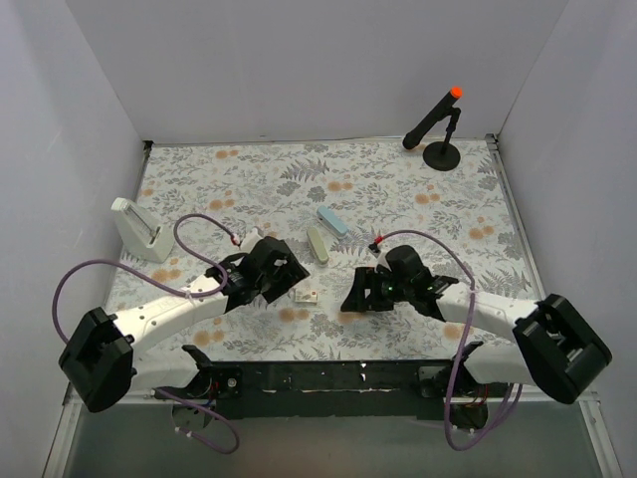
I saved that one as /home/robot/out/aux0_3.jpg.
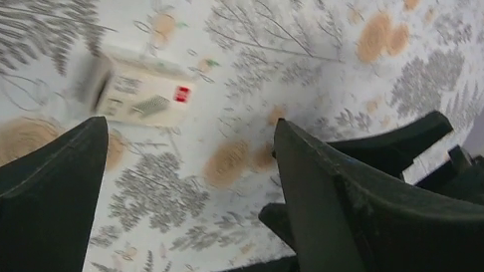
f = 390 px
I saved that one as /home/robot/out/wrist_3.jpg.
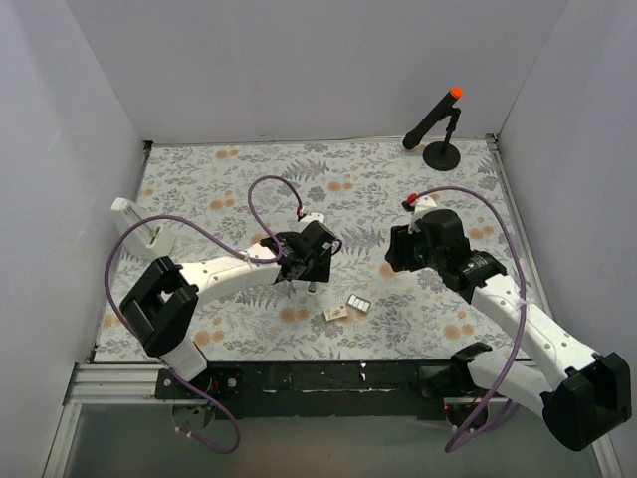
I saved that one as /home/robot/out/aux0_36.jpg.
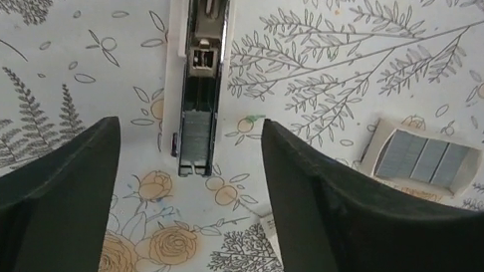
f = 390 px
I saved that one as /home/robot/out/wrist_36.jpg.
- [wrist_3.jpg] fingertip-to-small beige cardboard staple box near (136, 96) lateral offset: 0.03 metres left.
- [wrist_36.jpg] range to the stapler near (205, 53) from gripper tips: 0.03 metres.
